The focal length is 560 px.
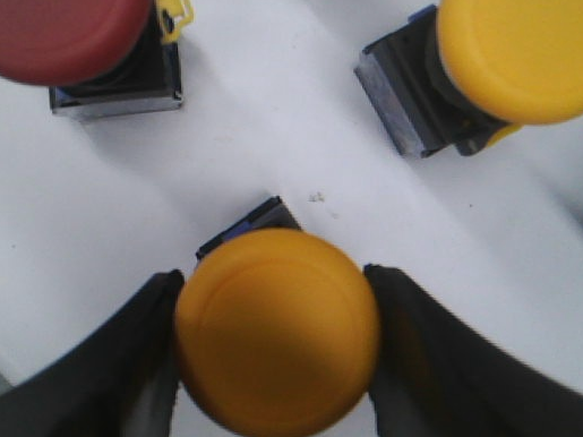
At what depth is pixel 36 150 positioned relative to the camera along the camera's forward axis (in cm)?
16.9

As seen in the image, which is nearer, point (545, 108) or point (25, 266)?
point (545, 108)

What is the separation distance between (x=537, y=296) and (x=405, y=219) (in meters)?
0.050

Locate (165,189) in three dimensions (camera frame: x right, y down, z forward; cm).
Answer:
(-3.9, -0.9, 17.4)

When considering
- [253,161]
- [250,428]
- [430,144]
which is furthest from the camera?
[253,161]

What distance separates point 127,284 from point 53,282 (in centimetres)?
2.2

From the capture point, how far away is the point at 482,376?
74 millimetres

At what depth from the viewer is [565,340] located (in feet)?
0.621

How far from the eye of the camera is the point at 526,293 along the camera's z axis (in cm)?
18.7

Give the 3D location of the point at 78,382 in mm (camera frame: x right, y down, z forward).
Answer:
(-27, 20, 71)

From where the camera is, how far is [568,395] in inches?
2.76

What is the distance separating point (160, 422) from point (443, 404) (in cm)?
4.7

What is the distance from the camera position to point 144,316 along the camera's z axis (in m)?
0.090

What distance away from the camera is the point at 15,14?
96 mm

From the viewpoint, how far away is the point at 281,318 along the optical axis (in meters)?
0.099

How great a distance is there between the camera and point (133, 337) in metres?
0.084

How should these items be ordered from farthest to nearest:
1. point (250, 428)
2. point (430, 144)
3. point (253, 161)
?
point (253, 161) → point (430, 144) → point (250, 428)

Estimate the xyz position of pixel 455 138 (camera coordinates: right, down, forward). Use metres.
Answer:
(0.042, -0.021, 0.145)

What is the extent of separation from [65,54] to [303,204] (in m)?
0.096

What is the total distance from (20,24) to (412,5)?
4.96 inches

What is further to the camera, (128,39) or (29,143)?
(29,143)

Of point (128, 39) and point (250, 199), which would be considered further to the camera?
point (250, 199)
